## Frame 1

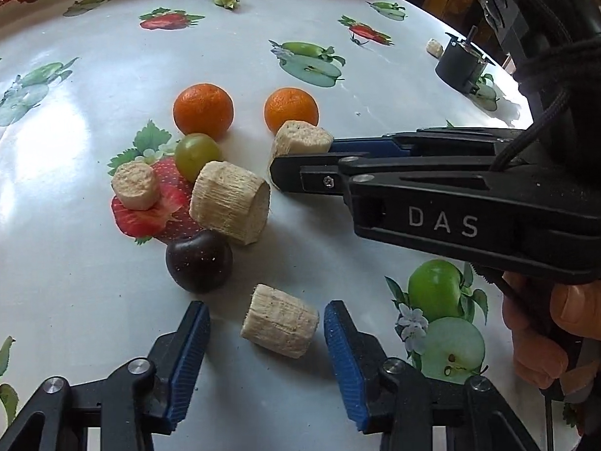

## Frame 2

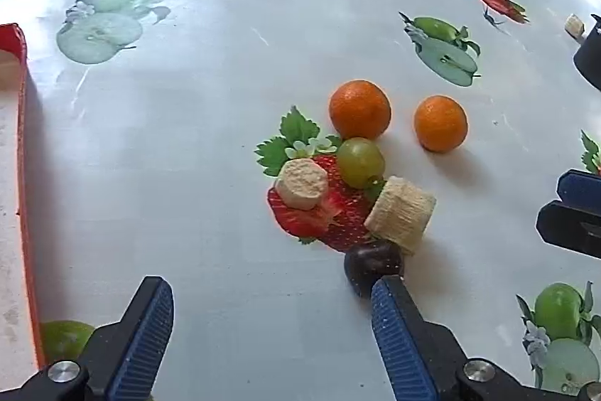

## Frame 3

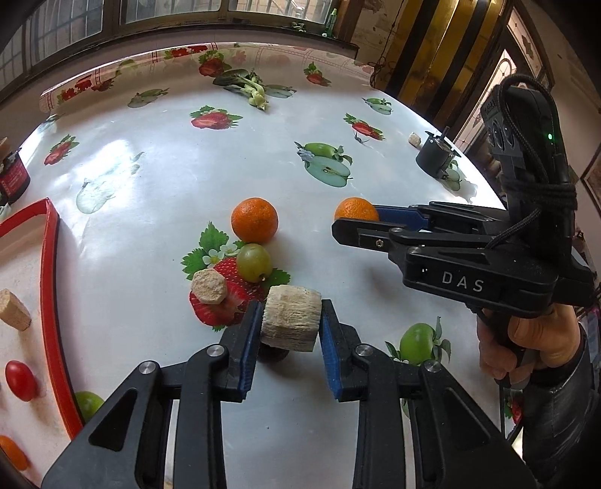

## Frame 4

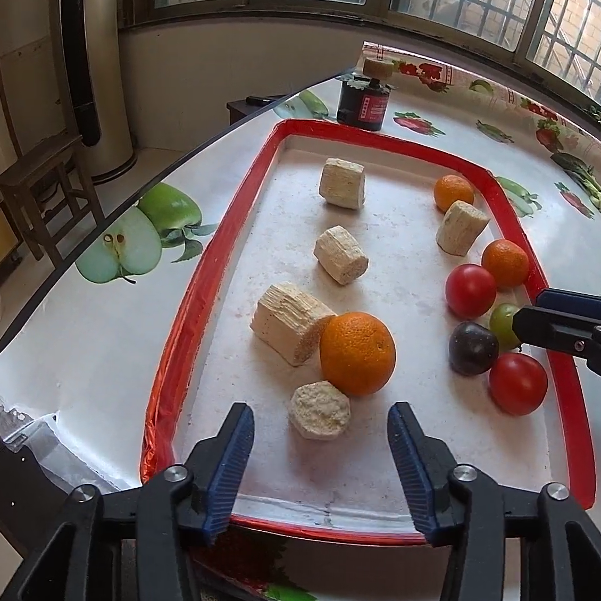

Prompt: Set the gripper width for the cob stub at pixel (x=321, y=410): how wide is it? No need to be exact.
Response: 25 mm

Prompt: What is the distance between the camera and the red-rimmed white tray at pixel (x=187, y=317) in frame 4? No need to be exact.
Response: 131 mm

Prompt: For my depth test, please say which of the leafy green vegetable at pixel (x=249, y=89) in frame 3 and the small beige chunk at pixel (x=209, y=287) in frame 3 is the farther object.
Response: the leafy green vegetable

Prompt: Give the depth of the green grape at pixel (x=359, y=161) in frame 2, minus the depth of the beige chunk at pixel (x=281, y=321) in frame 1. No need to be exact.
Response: 115 mm

